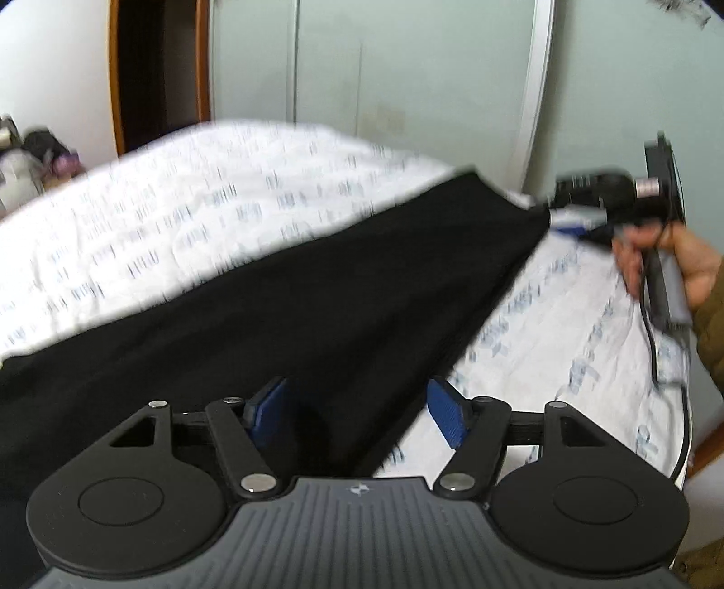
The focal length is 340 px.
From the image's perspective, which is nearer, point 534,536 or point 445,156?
point 534,536

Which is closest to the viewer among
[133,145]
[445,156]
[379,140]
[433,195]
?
[433,195]

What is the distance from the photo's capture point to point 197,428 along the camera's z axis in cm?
9.0

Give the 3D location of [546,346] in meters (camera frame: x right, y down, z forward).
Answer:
(0.129, 0.030, 0.207)

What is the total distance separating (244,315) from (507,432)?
18.2 cm

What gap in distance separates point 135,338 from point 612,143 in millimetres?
735

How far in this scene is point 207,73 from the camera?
131.0cm

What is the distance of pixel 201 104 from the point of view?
1408mm

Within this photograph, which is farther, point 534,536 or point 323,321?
point 323,321

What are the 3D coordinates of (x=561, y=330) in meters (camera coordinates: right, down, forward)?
(0.150, 0.020, 0.217)

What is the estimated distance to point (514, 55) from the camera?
1.541 feet

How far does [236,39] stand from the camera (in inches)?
40.89

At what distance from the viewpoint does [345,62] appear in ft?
2.476

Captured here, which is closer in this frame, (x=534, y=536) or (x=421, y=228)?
(x=534, y=536)

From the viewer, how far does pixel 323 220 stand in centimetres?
32.2

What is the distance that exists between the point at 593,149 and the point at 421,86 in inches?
15.90

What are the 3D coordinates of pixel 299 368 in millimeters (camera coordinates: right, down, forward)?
(-35, 38, 192)

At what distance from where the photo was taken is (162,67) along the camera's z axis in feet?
8.820

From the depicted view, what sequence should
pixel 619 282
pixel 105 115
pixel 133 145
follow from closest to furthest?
pixel 619 282
pixel 105 115
pixel 133 145

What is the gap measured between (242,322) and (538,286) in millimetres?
235

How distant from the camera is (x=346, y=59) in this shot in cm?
74.4

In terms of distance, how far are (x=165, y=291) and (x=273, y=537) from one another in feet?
0.809

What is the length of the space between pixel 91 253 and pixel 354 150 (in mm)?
380
